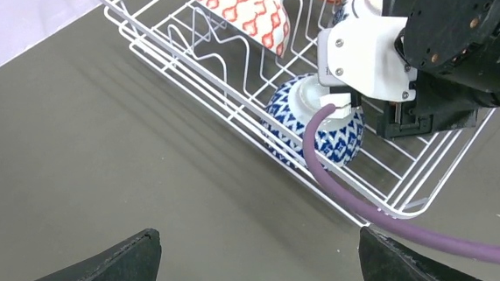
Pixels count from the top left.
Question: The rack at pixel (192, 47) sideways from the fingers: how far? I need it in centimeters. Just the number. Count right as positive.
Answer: -8.9

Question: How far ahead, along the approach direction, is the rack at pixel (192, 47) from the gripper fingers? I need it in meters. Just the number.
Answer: 0.358

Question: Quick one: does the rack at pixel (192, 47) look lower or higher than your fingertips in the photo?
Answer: higher

